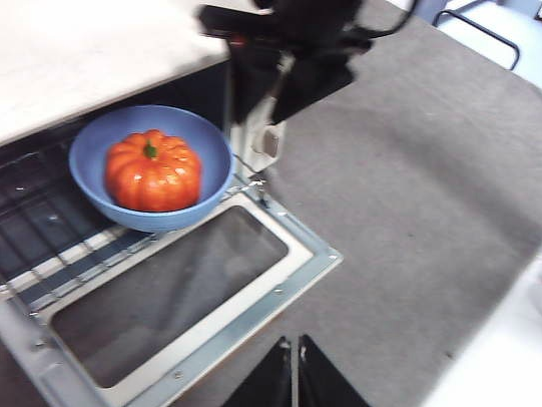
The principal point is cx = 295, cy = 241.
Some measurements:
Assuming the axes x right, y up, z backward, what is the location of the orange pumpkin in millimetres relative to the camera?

(-121, 59, -385)

